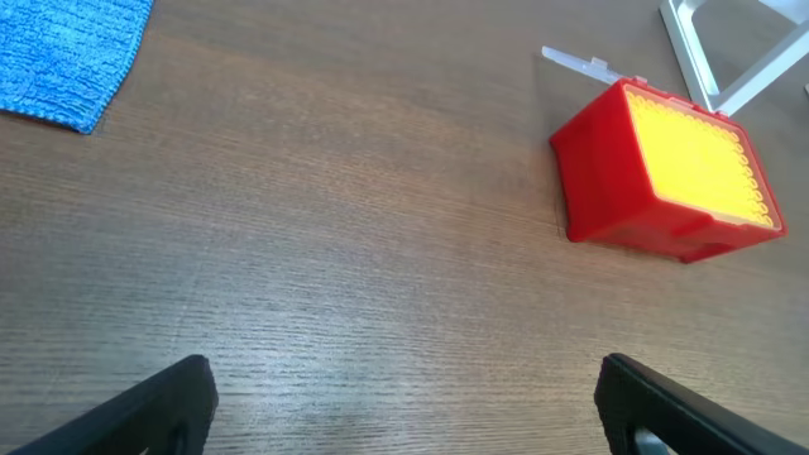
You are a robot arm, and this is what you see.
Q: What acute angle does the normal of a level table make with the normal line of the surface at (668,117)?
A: 0 deg
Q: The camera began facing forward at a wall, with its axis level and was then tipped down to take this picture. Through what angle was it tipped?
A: 56 deg
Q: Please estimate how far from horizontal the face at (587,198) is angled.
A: 88 deg
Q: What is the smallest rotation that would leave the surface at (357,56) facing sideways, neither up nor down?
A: 90 deg
